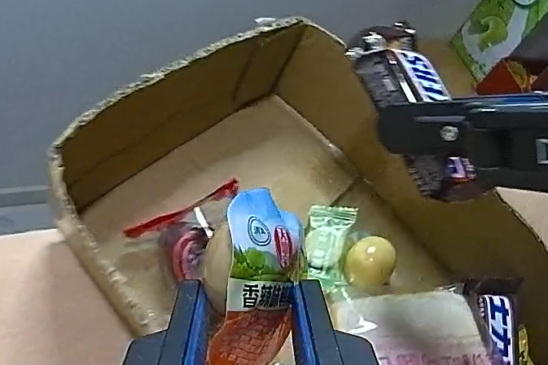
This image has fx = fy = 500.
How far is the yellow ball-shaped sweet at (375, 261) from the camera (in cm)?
26.0
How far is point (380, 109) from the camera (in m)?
0.18
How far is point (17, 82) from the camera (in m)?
0.64
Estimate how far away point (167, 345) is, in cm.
9.0
